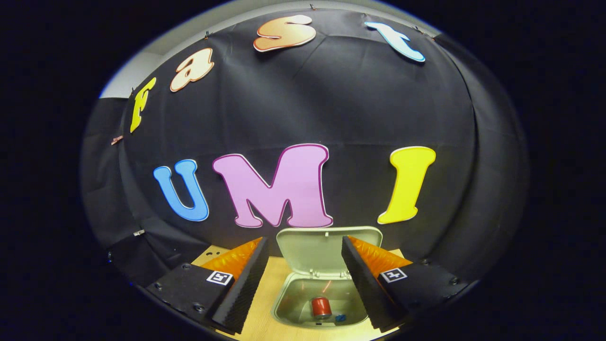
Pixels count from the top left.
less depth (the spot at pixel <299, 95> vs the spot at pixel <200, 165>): the spot at pixel <299, 95>
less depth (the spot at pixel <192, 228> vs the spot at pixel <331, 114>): the spot at pixel <331, 114>
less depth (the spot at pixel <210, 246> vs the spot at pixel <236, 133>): the spot at pixel <236, 133>
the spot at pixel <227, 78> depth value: 0.332 meters
